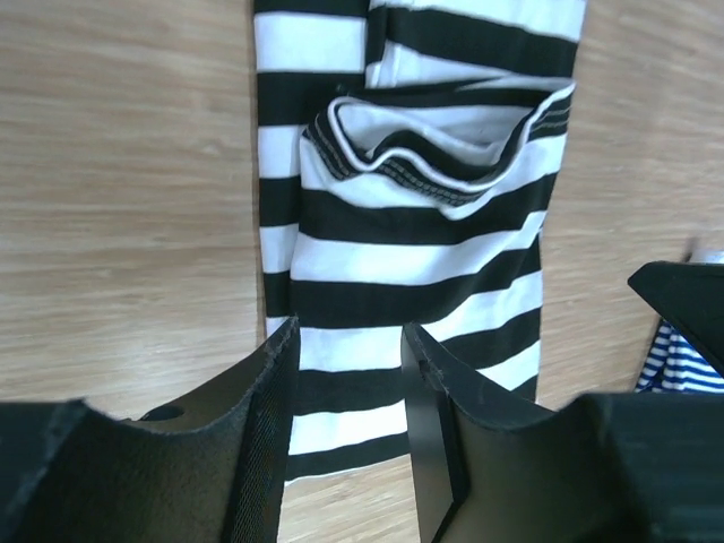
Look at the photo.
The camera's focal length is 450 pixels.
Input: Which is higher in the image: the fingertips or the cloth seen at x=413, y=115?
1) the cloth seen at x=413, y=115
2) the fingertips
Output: 1) the cloth seen at x=413, y=115
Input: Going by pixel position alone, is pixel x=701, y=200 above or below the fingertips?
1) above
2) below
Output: 1) above
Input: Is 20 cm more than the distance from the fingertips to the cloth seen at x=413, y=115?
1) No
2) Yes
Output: 2) Yes
